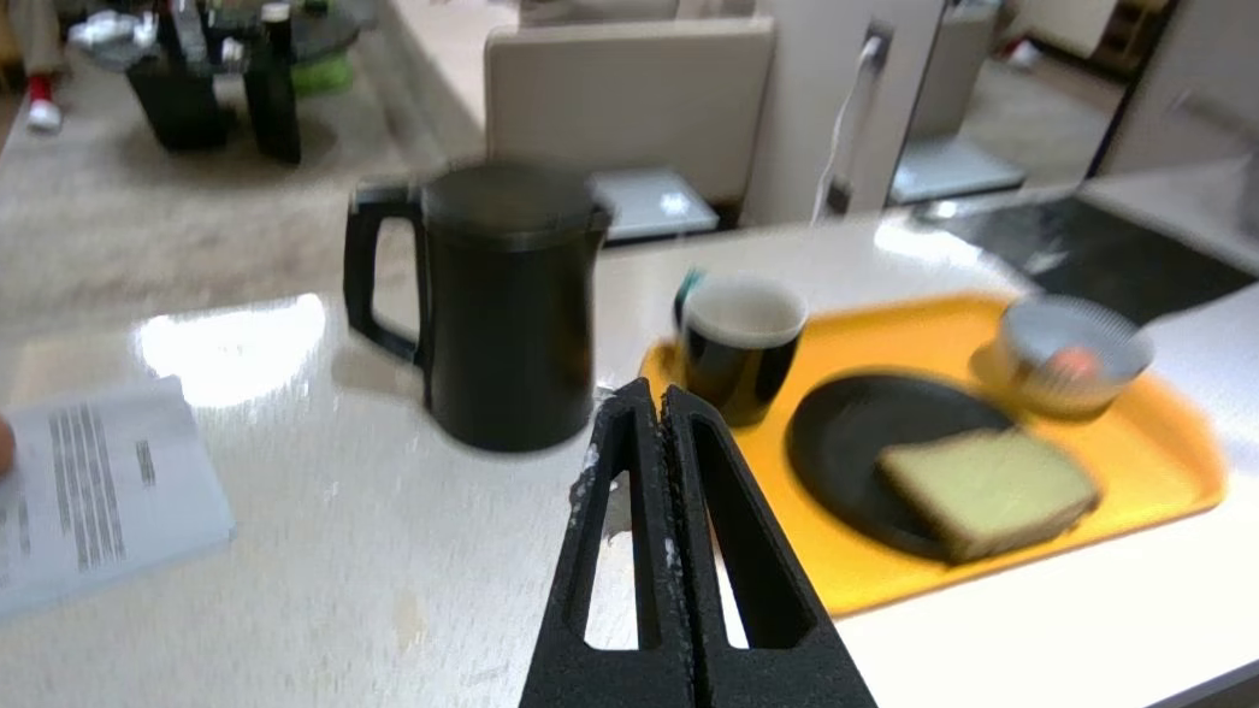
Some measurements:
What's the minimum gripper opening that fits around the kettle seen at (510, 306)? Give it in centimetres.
18
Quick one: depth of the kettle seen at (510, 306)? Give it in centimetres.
52
